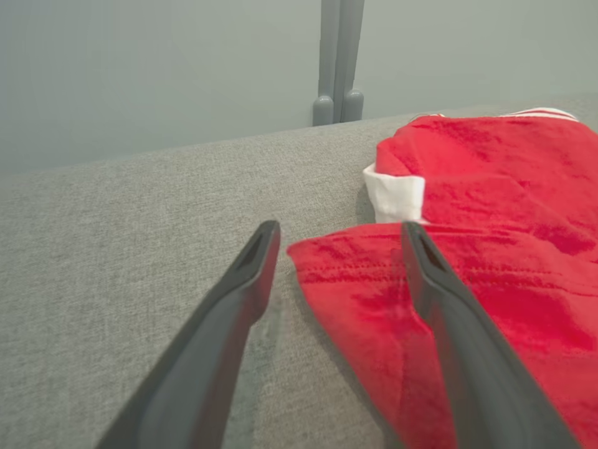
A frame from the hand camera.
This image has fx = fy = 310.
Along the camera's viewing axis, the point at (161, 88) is 45.0 cm out.
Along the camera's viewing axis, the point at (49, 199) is 19.5 cm out.
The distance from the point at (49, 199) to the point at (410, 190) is 21.1 cm.
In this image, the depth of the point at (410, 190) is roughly 13.7 cm.
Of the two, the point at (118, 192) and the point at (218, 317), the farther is the point at (118, 192).
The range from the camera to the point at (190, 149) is 24.2 cm.
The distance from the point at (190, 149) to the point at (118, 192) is 6.5 cm.
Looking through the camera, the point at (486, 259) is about 10.6 cm away.
